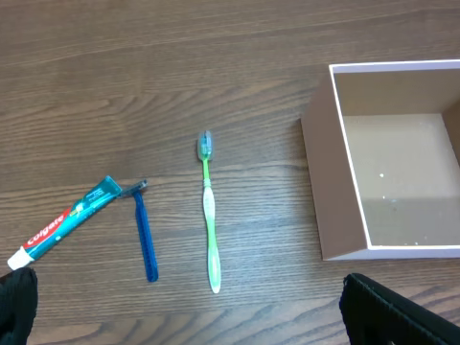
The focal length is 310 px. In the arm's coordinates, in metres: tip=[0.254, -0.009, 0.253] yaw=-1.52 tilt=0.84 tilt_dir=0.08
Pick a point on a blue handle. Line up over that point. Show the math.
Blue handle: at (142, 211)
Spot straight below the gripper: (195, 293)
Gap right in the image ≈ -0.062 m
Gap up in the image ≈ 0.090 m
Image right, in the arm's axes = (cos(yaw), sin(yaw)) = (cos(-1.52), sin(-1.52)) = (0.051, -0.999)
Image up, in the arm's axes = (-sin(yaw), cos(yaw)) = (0.999, 0.051)
Move = gap right × image right + gap up × image up = -0.062 × (0.051, -0.999) + 0.090 × (0.999, 0.051) = (0.087, 0.067) m
Target = tip + move = (0.254, -0.009) + (0.087, 0.067) = (0.341, 0.058) m
Distance to move = √(0.087² + 0.067²) = 0.110 m
Lined up before moving (within 0.02 m)? 0.110 ≥ 0.02, so no
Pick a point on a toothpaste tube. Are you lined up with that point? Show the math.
Toothpaste tube: at (105, 192)
Spot straight below the gripper: (195, 293)
Gap right in the image ≈ -0.109 m
Gap up in the image ≈ 0.115 m
Image right, in the arm's axes = (cos(yaw), sin(yaw)) = (cos(-1.52), sin(-1.52)) = (0.051, -0.999)
Image up, in the arm's axes = (-sin(yaw), cos(yaw)) = (0.999, 0.051)
Move = gap right × image right + gap up × image up = -0.109 × (0.051, -0.999) + 0.115 × (0.999, 0.051) = (0.109, 0.115) m
Target = tip + move = (0.254, -0.009) + (0.109, 0.115) = (0.363, 0.106) m
Distance to move = √(0.109² + 0.115²) = 0.158 m
Lined up (within 0.02 m)? 0.158 ≥ 0.02, so no
